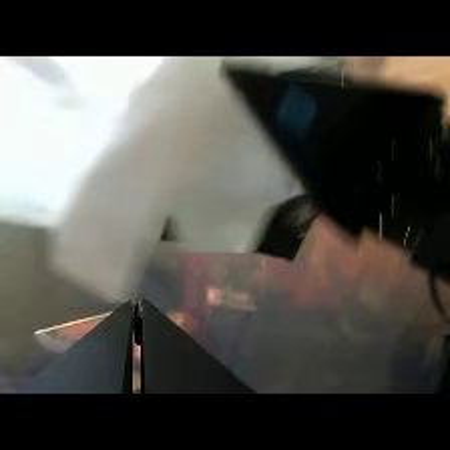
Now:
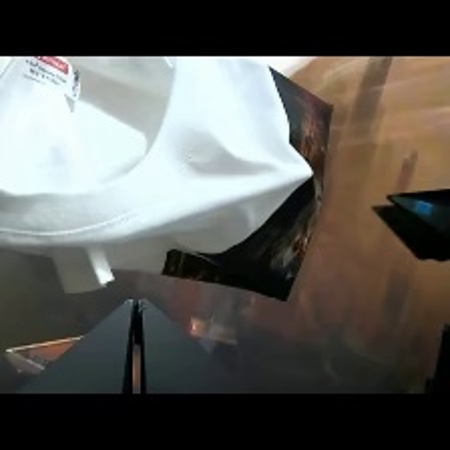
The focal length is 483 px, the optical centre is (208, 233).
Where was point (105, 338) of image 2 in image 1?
on the gripper
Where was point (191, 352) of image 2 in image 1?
on the gripper
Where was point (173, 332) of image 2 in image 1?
on the gripper
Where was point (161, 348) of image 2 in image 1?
on the gripper
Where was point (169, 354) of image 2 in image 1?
on the gripper
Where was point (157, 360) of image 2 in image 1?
on the gripper
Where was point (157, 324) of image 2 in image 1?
on the gripper
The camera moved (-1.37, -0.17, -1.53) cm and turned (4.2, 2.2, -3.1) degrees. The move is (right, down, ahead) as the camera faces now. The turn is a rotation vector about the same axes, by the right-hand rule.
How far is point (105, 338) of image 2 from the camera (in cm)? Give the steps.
Same point in image 1: it moves with the camera, so can't triangulate
Estimated depth ≈ 12.7 cm
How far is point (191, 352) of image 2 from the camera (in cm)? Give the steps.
Same point in image 1: it moves with the camera, so can't triangulate
Estimated depth ≈ 11.9 cm
